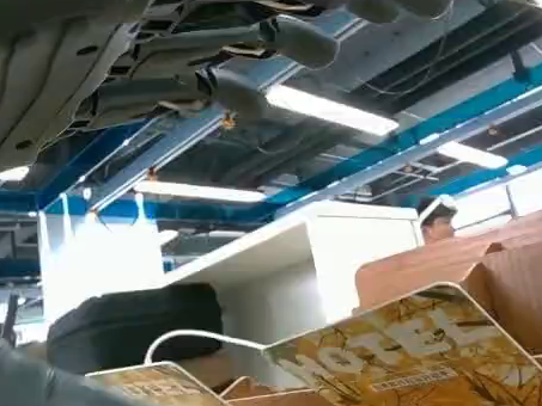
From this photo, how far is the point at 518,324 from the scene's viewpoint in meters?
0.23

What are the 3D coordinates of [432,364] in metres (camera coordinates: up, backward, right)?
(-0.034, -0.102, 0.034)

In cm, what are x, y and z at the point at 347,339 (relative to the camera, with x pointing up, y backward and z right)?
(-3.0, -10.9, 1.7)

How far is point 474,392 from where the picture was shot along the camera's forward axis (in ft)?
0.34

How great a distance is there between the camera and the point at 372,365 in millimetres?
111

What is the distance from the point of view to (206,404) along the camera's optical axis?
157 mm

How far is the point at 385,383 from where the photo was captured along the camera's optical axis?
0.11 m

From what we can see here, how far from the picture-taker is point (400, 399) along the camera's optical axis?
0.381 feet

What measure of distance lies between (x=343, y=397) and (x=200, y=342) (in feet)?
2.25

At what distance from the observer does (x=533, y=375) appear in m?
0.09

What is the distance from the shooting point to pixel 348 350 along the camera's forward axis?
11.1 cm

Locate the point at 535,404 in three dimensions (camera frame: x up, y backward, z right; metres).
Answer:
(-0.042, -0.098, 0.055)

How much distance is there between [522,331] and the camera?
226 millimetres
